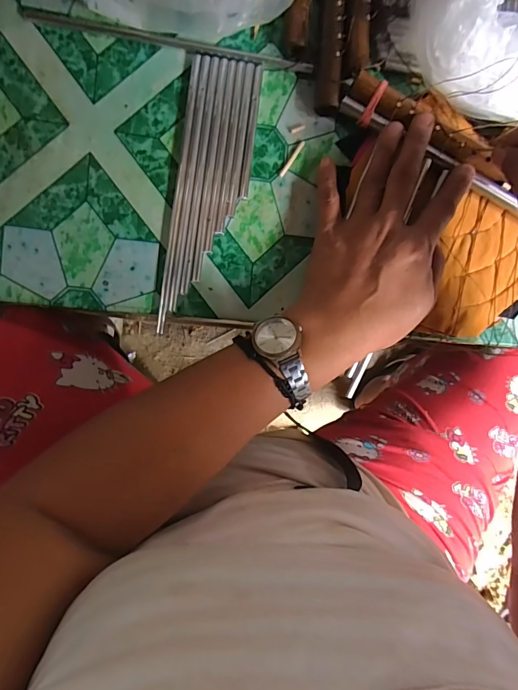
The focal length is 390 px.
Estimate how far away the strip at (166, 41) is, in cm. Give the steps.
Edges: (20, 11), (311, 72)
Actual size ≈ 21.7 cm
Size in the image = √((311 - 20)² + (72 - 11)²) = 297 px
Depth = focal length · actual size / size in the image = 390 · 21.7 / 297 = 28.5 cm
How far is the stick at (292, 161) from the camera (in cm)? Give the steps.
Edges: (304, 140), (279, 178)
Actual size ≈ 3.4 cm
Size in the image = √((304 - 279)² + (178 - 140)²) = 45 px
Depth = focal length · actual size / size in the image = 390 · 3.4 / 45 = 29.5 cm
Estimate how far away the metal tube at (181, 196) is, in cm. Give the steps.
Edges: (197, 55), (160, 335)
Actual size ≈ 20.8 cm
Size in the image = √((197 - 160)² + (335 - 55)²) = 282 px
Depth = focal length · actual size / size in the image = 390 · 20.8 / 282 = 28.8 cm
